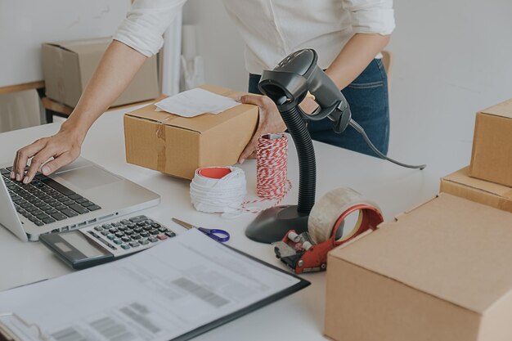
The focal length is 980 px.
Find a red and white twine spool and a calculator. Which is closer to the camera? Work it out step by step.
Red and white twine spool: at (271, 169), depth ~ 156.2 cm
Calculator: at (106, 241), depth ~ 137.2 cm
Depths: 137.2 < 156.2
Closer: calculator
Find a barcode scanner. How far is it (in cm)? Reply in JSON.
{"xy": [296, 119], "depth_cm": 137.8}
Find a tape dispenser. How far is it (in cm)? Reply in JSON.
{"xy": [328, 230], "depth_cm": 132.5}
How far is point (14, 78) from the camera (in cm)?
291.5
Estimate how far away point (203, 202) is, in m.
1.51
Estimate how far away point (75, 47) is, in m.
2.88
